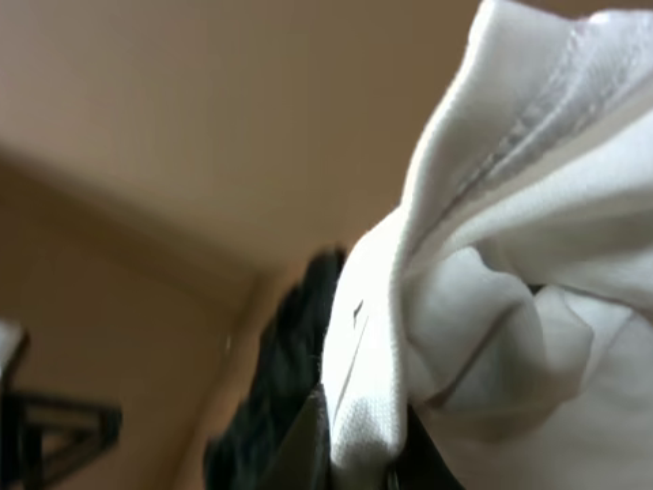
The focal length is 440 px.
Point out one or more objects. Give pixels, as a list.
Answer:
- white cloth (573, 259)

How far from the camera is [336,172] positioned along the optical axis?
581 millimetres

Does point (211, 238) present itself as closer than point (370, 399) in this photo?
No

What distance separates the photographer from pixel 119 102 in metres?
0.59

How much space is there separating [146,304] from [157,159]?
15.61 inches

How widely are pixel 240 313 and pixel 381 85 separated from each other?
2.459ft

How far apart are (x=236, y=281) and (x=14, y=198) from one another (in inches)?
18.12

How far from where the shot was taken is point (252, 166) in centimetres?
63.2

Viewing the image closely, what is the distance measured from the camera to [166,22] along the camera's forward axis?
43.3 centimetres

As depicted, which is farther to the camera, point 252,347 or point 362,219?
point 252,347

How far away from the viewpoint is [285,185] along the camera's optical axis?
65.3cm

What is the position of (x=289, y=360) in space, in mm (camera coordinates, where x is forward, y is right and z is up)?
(682, -56, -176)

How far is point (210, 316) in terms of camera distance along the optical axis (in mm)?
1025

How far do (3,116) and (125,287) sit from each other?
384mm

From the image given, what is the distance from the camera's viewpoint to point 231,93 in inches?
19.75

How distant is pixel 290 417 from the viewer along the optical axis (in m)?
0.56

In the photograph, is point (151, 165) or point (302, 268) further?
point (302, 268)

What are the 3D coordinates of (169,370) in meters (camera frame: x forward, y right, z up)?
(0.956, -0.328, -0.265)
